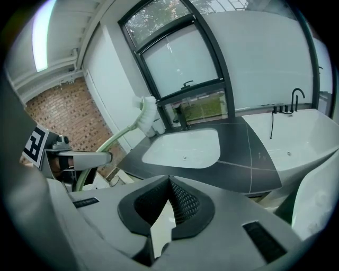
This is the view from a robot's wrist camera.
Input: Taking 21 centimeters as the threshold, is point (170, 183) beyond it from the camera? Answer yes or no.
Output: No.
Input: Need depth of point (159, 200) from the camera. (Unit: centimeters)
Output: Maybe 7.8 centimeters.
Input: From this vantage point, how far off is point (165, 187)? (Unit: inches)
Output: Estimated at 3.5 inches.
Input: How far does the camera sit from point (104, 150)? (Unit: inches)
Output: The depth is 5.8 inches.
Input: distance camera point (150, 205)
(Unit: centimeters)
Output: I'd say 6.5 centimeters.
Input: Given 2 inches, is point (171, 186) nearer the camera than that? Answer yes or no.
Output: No.
